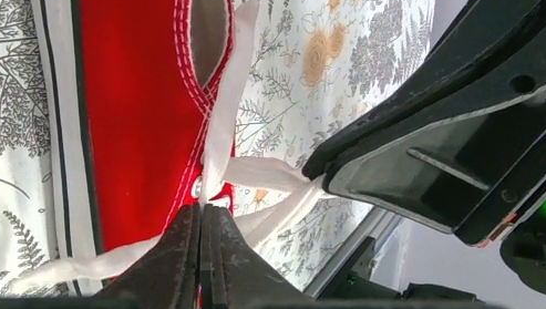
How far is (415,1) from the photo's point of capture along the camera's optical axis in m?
0.610

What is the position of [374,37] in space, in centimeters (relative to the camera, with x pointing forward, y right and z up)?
(50.9, 10.3, 12.1)

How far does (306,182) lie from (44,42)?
0.111 metres

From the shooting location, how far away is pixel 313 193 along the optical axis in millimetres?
170

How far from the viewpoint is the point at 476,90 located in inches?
6.91

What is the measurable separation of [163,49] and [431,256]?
2.596 feet

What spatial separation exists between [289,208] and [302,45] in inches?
9.14

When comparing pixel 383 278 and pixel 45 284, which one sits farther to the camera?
pixel 383 278

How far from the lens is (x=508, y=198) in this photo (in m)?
0.198

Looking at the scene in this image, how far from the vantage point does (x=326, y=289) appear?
539 millimetres

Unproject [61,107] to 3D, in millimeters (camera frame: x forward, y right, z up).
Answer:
(178, -83, 18)

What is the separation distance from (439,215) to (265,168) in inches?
3.12

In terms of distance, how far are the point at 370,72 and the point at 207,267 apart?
459 mm

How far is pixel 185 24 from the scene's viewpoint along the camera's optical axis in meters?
0.158

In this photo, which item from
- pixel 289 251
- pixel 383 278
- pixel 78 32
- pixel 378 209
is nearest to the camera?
pixel 78 32

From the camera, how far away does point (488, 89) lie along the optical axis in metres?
0.175

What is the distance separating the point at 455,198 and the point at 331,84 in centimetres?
25.1

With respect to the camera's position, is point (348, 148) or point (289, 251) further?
point (289, 251)

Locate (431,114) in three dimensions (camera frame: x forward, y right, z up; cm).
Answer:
(17.4, 5.4, 1.4)

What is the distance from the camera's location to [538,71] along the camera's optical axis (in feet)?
0.575

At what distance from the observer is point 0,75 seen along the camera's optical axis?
16.7 cm

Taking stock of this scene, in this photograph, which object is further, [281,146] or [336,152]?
[281,146]

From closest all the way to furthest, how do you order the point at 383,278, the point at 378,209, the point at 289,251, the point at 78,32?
the point at 78,32
the point at 289,251
the point at 378,209
the point at 383,278
